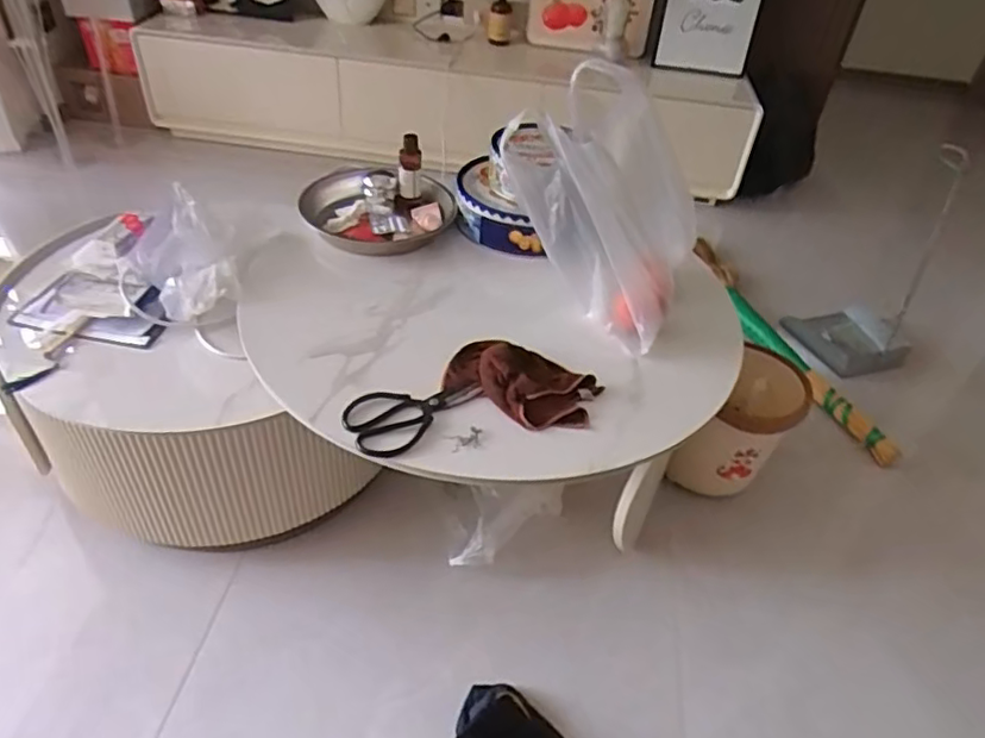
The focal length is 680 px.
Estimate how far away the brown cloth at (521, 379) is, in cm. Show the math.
Opposite edges: (447, 366), (588, 423)
Real size ≈ 20.7 cm
Apparent size = sqrt((588 - 447)^2 + (423 - 366)^2) = 152 px
Distance from the camera = focal length * real size / apparent size = 680 * 20.7 / 152 = 92.6 cm
